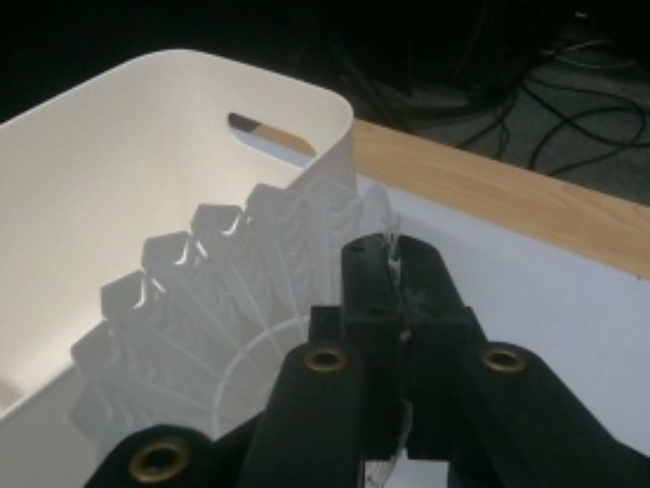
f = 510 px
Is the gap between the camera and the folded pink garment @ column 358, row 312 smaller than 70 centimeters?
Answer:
Not in this picture.
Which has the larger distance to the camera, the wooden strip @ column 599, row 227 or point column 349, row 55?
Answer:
point column 349, row 55
